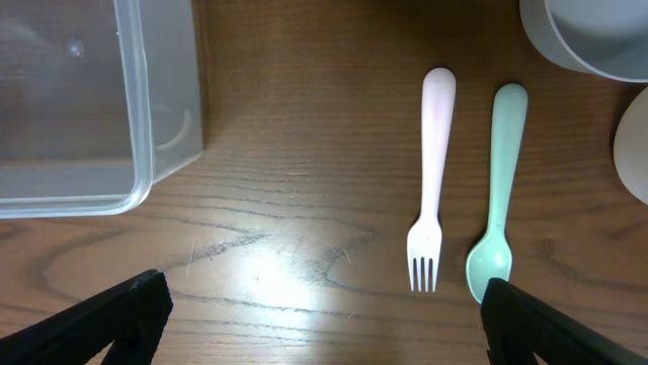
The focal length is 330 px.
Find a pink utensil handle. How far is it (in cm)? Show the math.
Position in the image: (439, 82)
Opposite edges: (435, 219), (439, 68)
Apparent size = sqrt((439 - 435)^2 + (219 - 68)^2) = 151 px
Physical size: about 10.6 cm
Depth = focal length * physical size / apparent size = 330 * 10.6 / 151 = 23.2 cm
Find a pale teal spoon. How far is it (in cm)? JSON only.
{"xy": [489, 262], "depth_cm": 24.5}
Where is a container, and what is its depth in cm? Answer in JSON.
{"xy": [102, 128], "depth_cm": 24.1}
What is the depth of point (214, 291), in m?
0.27
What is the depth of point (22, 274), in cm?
27.1
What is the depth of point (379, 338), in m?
0.27
